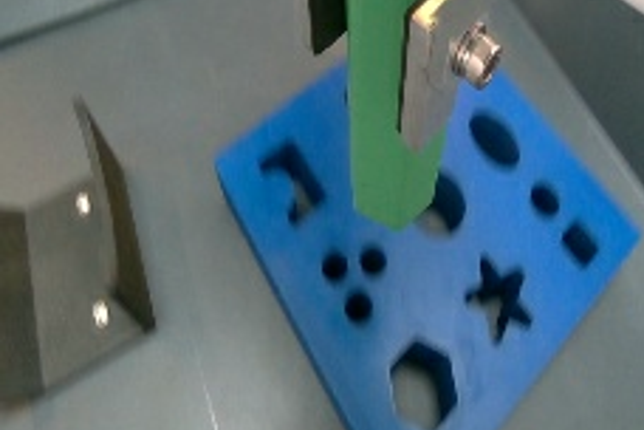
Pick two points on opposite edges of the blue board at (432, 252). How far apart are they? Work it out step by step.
Real span ≈ 23.0 cm
Opposite edges: (306, 347), (569, 152)
Apparent span = √((569 − 306)² + (347 − 152)²) = 327 px
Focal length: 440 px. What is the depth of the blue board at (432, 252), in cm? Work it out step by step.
Depth = focal length × real span / apparent span = 440 × 23.0 / 327 = 30.9 cm
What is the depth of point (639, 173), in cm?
39.4
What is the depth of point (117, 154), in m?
0.388
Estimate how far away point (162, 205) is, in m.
0.371
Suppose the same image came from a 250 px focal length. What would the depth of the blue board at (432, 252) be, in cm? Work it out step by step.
Depth = focal length × real span / apparent span = 250 × 23.0 / 327 = 17.6 cm
